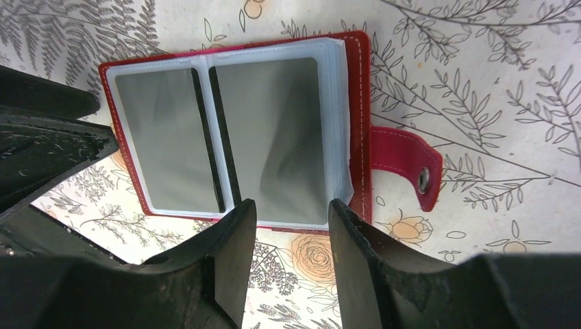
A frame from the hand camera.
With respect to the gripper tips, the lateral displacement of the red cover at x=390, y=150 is 1.8 in right.
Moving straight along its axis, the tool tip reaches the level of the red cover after 0.4 in.
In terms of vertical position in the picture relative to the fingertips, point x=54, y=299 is further down.
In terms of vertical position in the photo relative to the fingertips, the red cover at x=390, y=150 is further up.
